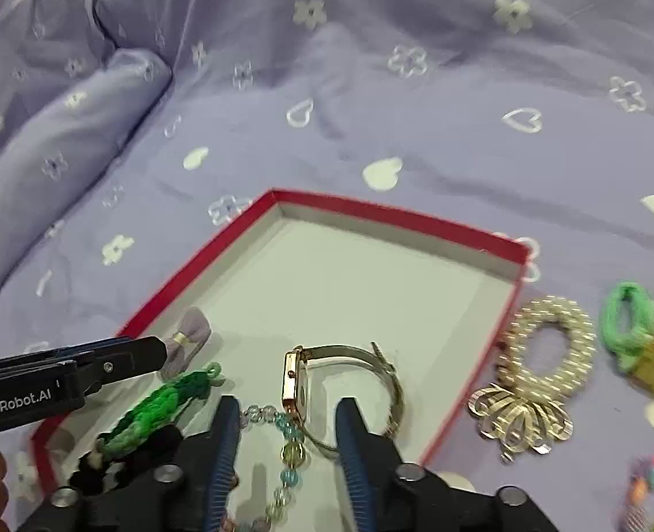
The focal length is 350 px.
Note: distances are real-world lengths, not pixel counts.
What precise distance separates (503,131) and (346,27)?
0.228 meters

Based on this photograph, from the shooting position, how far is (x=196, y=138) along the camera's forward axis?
17.58 inches

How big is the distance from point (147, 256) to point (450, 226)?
10.64 inches

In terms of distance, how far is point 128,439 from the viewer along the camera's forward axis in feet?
0.491

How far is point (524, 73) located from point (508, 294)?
25.8cm

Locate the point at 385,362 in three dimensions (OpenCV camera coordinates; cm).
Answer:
(3.0, 4.8, 17.2)

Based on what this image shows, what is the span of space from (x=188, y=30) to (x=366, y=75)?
1.163 ft

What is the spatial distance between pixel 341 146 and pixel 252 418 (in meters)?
0.265

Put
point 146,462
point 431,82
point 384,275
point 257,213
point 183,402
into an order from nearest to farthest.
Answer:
point 146,462 < point 183,402 < point 384,275 < point 257,213 < point 431,82

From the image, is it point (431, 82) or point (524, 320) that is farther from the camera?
point (431, 82)

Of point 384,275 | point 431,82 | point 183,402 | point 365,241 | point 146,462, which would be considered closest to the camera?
point 146,462

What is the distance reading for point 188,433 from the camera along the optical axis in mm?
175

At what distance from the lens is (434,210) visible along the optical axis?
0.260m

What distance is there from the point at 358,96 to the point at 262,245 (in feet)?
0.656

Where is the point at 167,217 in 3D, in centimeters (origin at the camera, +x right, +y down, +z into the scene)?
(-16.7, -5.6, 34.9)

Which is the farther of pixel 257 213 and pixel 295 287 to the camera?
pixel 257 213

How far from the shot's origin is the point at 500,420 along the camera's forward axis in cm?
13.9

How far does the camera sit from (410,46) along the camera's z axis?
0.336 m

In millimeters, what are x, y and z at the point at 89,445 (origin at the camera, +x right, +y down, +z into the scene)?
(-163, 121, 181)

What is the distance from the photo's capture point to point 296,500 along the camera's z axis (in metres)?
0.136

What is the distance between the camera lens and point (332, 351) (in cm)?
18.4

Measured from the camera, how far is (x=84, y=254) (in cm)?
36.2

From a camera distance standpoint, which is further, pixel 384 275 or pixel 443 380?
pixel 384 275
